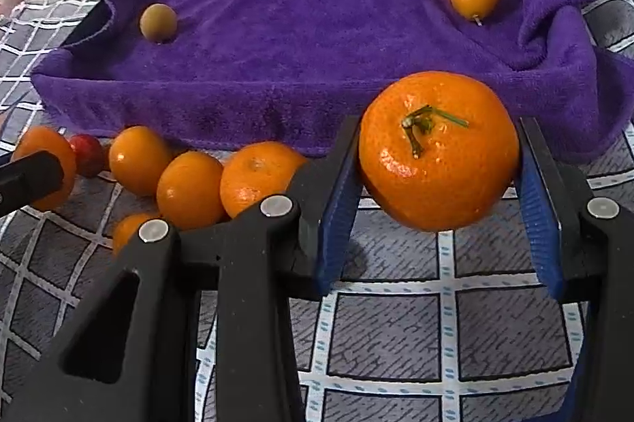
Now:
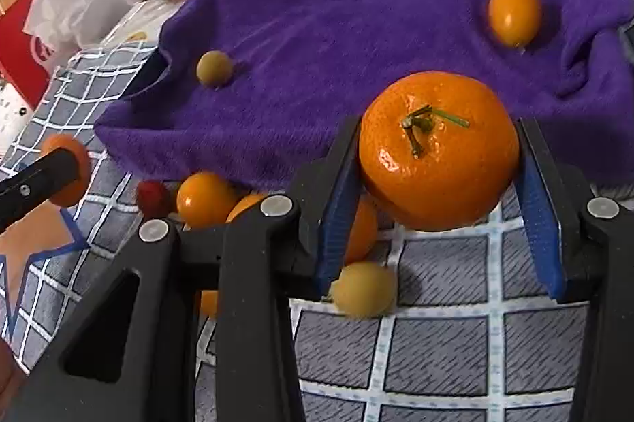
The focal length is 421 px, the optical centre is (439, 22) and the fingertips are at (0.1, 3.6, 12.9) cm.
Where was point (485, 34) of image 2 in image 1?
[442, 4]
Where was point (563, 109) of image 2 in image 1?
[520, 80]
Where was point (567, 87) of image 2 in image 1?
[525, 61]
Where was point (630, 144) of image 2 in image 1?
[591, 120]
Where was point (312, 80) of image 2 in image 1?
[259, 39]
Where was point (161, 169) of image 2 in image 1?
[96, 123]
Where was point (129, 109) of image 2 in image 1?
[67, 58]
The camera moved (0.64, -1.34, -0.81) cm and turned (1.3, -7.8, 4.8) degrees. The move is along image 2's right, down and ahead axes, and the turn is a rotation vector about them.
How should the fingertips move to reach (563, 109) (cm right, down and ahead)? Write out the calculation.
In image 1: (520, 80)
Lens distortion: too large to triangulate
Depth ≈ 15.8 cm
Right of the camera ≈ 4.9 cm
Down from the camera ≈ 3.4 cm
From the fingertips = (right, down, depth) - fingertips = (4.9, 3.4, 15.8) - (0.1, 3.6, 12.9) = (4.8, -0.2, 2.9) cm
Between the fingers? no
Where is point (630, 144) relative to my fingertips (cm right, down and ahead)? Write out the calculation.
In image 1: (591, 120)
Lens distortion: too large to triangulate
Depth ≈ 15.6 cm
Right of the camera ≈ 7.9 cm
Down from the camera ≈ 5.1 cm
From the fingertips = (right, down, depth) - fingertips = (7.9, 5.1, 15.6) - (0.1, 3.6, 12.9) = (7.8, 1.5, 2.7) cm
Between the fingers? no
